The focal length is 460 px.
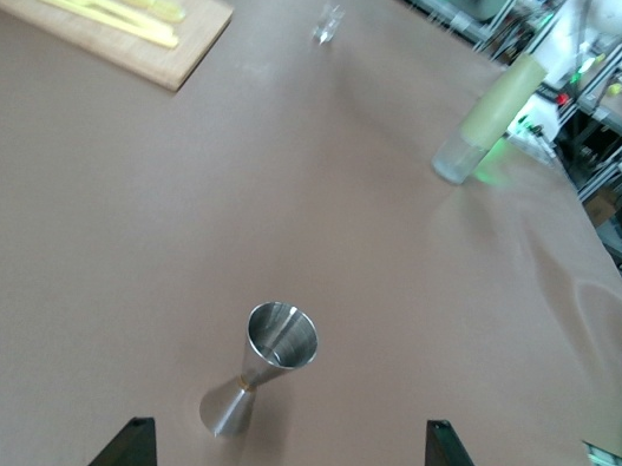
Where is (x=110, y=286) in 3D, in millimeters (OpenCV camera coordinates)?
(-166, 44, 379)

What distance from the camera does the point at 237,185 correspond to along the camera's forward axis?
545 mm

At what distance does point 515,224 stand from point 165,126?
0.62m

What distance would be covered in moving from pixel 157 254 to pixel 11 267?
0.11 metres

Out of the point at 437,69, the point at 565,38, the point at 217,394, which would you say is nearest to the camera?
the point at 217,394

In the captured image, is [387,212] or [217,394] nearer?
[217,394]

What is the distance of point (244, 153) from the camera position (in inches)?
23.48

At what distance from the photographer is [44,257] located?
1.212 feet

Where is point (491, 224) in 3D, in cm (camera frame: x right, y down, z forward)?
(31.4, -1.4, 78.7)

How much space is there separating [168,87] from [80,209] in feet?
0.86

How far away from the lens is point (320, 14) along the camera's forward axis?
1171 millimetres

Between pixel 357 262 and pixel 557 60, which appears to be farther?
pixel 557 60

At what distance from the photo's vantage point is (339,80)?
3.021ft

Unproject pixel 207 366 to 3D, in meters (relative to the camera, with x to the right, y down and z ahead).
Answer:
(-0.084, 0.108, 0.367)

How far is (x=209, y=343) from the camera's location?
38.2cm

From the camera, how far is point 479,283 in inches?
25.14

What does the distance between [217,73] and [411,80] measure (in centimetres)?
59.0

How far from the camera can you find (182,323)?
0.38 metres

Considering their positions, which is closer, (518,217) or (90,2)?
(90,2)

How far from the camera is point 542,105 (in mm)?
1145

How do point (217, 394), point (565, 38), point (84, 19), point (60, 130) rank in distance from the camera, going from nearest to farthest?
1. point (217, 394)
2. point (60, 130)
3. point (84, 19)
4. point (565, 38)

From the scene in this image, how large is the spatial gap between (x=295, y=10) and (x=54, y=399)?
1.03 meters

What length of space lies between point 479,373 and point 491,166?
595 mm
